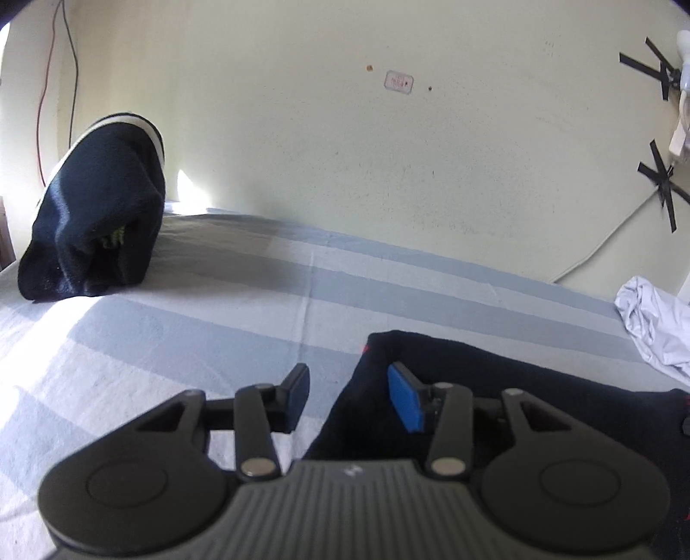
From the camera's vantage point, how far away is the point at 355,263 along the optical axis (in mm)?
361

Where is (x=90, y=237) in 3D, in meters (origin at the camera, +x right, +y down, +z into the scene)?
(-0.201, -0.045, 0.183)

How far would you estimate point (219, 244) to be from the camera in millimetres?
335

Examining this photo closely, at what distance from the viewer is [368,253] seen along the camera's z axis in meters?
0.392

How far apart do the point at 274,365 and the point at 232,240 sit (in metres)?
0.198

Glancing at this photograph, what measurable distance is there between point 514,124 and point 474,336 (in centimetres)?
28.6

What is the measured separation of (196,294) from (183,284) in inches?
0.80

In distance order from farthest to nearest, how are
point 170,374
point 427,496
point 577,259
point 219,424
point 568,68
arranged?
point 577,259, point 568,68, point 170,374, point 219,424, point 427,496

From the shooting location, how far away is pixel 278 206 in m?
0.423

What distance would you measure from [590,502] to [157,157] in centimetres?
39.3

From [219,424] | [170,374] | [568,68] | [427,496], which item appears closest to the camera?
[427,496]

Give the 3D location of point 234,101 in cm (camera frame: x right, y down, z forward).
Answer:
(-15.1, -25.0, 33.9)

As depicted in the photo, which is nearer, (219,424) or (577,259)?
(219,424)

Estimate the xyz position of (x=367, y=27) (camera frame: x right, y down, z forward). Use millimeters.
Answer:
(18, -319, 283)

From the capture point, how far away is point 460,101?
33.1cm

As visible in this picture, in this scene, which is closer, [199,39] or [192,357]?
[192,357]

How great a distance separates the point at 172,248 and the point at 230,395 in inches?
8.20

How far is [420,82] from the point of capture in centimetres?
32.2

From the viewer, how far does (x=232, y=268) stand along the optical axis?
11.79 inches

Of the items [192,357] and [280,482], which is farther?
[192,357]

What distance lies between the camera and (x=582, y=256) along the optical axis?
430mm

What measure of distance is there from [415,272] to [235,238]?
0.707ft

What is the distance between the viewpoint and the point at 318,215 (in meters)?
0.429
